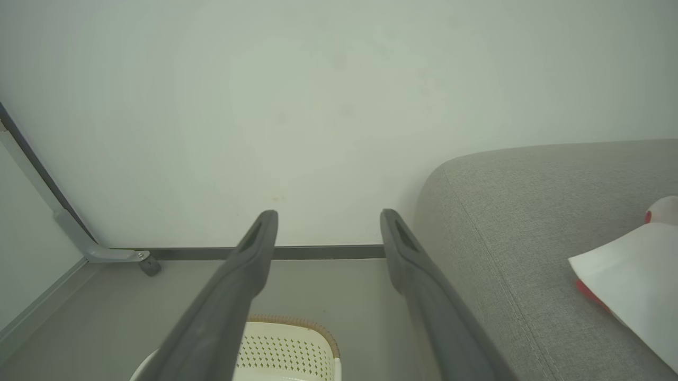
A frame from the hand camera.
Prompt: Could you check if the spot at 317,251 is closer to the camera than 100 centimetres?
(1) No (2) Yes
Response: 2

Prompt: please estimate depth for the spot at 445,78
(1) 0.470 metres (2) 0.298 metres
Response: 1

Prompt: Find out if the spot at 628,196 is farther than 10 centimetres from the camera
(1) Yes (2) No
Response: 1

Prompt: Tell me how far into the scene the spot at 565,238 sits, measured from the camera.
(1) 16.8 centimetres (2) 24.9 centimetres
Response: 2

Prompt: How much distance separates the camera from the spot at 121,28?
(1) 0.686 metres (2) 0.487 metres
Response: 2

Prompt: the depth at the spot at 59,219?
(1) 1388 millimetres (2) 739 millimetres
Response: 2

